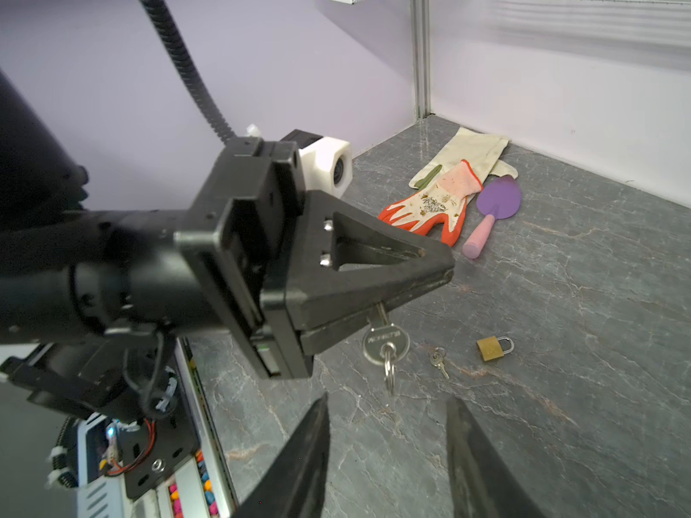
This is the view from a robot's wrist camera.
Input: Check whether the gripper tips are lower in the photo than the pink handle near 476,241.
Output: Yes.
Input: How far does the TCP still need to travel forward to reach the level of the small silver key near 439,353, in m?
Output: 0.206m along the approach axis.
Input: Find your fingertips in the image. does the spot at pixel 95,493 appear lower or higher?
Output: In the image, the spot at pixel 95,493 appears lower than the fingertips.
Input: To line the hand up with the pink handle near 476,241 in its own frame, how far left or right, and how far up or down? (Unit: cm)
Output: The in-plane displacement from the gripper axis to the pink handle near 476,241 amounts to 13.4cm to the right and 9.4cm down.
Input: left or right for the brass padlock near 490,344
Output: My answer: right.
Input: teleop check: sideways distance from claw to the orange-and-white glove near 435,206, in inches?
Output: Around 3.6in to the right.
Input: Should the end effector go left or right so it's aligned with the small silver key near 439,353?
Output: The answer is right.
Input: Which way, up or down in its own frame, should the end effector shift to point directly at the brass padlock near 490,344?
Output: To aim directly at the brass padlock near 490,344, the end effector must shift, in its own frame, down.
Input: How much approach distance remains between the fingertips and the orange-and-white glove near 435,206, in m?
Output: 0.431m from the fingertips.
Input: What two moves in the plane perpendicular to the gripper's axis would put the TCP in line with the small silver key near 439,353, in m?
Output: Move the gripper 0.067m to the right and 0.183m down.
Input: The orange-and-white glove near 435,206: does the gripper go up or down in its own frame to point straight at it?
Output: You'd move down.
